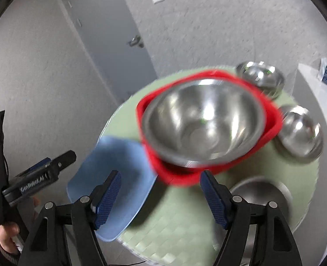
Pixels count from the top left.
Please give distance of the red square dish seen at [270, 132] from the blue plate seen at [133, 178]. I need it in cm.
around 24.3 centimeters
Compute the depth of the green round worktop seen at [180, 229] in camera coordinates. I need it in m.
around 0.170 meters
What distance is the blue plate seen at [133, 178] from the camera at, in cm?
around 23.7 centimeters
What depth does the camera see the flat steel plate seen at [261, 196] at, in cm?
around 13.5 centimeters
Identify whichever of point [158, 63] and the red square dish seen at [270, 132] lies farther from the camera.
point [158, 63]
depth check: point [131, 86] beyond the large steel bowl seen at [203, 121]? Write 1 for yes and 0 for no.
1
